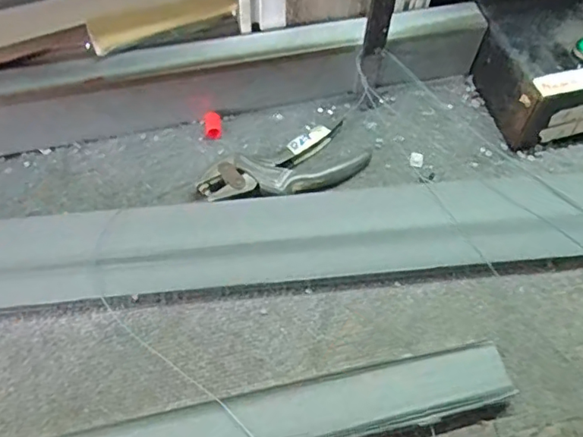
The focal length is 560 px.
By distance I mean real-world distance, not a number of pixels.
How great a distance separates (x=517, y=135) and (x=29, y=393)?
0.537 meters

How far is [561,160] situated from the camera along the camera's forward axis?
2.017 feet

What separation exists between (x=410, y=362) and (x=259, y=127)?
309mm

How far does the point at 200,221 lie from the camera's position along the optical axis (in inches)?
21.14

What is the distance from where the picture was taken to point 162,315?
1.662 ft

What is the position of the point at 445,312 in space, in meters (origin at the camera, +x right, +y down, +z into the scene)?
(0.141, 0.086, 0.515)

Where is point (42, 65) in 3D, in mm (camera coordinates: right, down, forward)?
(-250, -154, 569)

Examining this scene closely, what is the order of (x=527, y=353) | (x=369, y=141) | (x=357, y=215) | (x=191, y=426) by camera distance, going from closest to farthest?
(x=191, y=426)
(x=527, y=353)
(x=357, y=215)
(x=369, y=141)

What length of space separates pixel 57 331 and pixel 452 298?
35.7 cm

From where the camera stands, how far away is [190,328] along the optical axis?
0.501 metres

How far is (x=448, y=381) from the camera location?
453 millimetres

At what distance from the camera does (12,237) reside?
52.7 centimetres

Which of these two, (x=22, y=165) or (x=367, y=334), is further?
(x=22, y=165)

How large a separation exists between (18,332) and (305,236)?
27.0 centimetres

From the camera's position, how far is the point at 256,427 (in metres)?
0.432

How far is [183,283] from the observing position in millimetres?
516

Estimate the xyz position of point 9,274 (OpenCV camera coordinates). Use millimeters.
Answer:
(-258, 51, 517)

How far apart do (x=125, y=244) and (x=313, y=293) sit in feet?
0.583

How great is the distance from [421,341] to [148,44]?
0.396 m

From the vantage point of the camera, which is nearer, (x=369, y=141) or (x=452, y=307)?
(x=452, y=307)

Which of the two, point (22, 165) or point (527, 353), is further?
point (22, 165)

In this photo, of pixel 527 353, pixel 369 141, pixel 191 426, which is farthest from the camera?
pixel 369 141

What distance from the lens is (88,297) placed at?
19.84 inches
